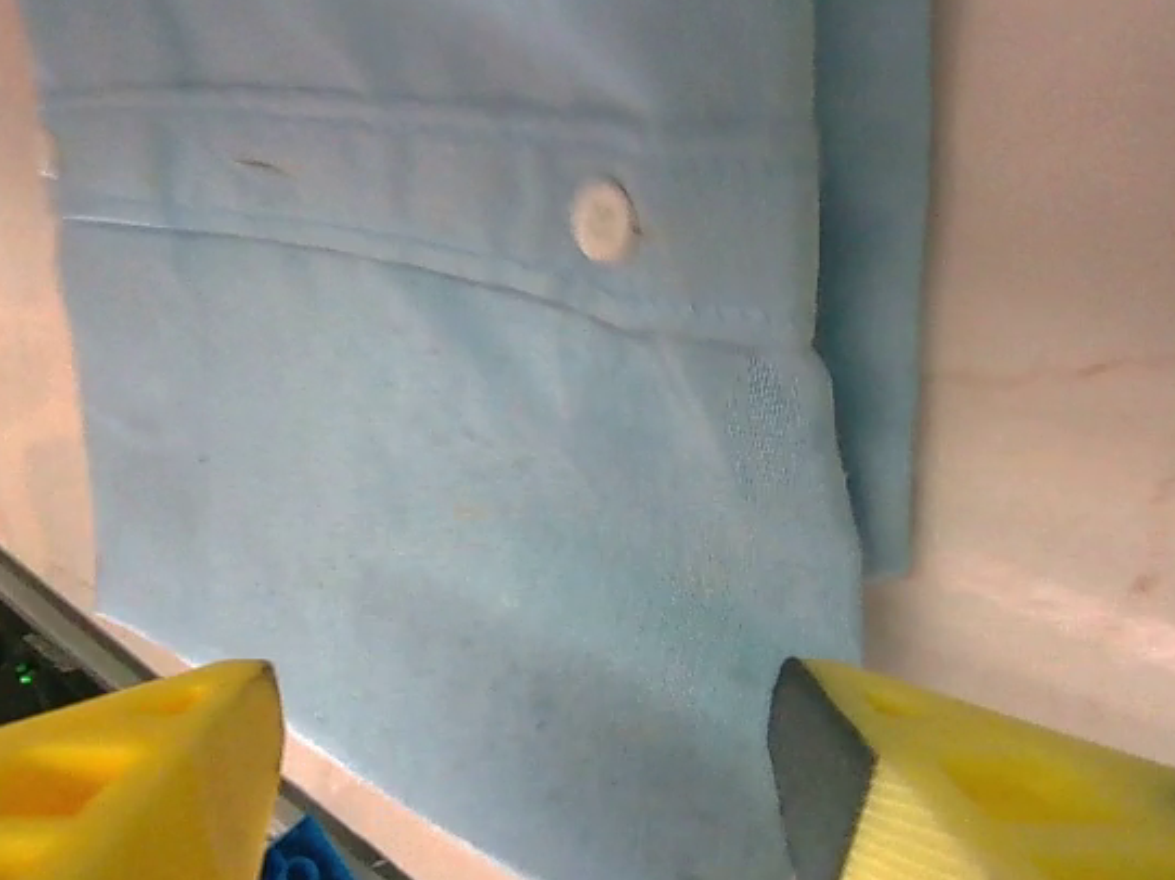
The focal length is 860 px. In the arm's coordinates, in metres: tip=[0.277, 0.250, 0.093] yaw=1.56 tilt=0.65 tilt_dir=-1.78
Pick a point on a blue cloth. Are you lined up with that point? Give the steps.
Blue cloth: at (380, 57)
Spot straight below the gripper: (777, 480)
Gap right in the picture ≈ -0.094 m
Gap up in the picture ≈ 0.070 m
Picture right, in the arm's axes = (cos(yaw), sin(yaw)) = (cos(1.56), sin(1.56)) = (0.011, 1.000)
Picture up, in the arm's axes = (-sin(yaw), cos(yaw)) = (-1.000, 0.011)
Move = gap right × picture right + gap up × picture up = -0.094 × (0.011, 1.000) + 0.070 × (-1.000, 0.011) = (-0.071, -0.093) m
Goal = tip + move = (0.277, 0.250) + (-0.071, -0.093) = (0.206, 0.157) m
Length of the move = √((-0.071)² + (-0.093)²) = 0.117 m
Lined up (within 0.02 m)? 0.117 ≥ 0.02, so no
